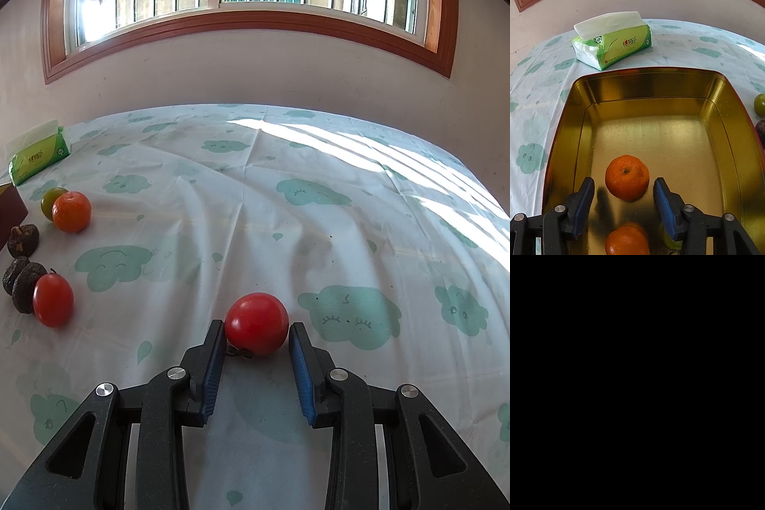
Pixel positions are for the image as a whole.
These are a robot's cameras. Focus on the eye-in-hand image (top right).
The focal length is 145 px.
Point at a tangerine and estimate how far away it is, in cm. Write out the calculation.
Location: (627, 176)
Endpoints: (607, 167), (647, 187)
Size in the image = √((647 − 607)² + (187 − 167)²) = 45 px
Physical size ≈ 3.7 cm
Distance from the camera = focal length × physical size ÷ size in the image = 145 × 3.7 ÷ 45 = 11.9 cm
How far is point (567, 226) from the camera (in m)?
0.07
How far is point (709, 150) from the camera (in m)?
0.14
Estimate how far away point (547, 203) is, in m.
0.09
